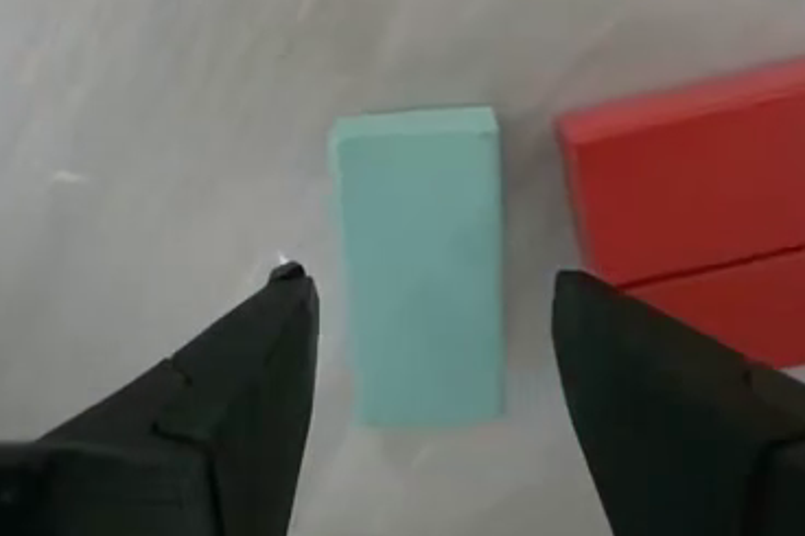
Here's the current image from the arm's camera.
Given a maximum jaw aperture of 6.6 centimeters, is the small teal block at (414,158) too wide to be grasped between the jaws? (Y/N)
N
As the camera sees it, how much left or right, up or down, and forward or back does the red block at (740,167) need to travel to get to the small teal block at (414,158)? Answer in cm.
5.8 left, 0.2 up, 0.1 back
